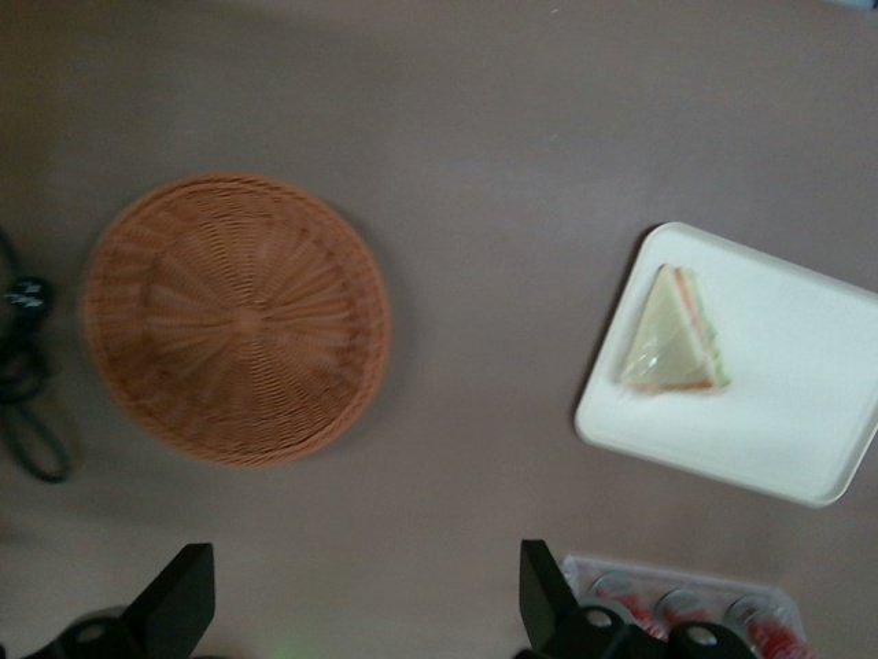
10 centimeters: is the basket wider than that? (Y/N)
Answer: Y
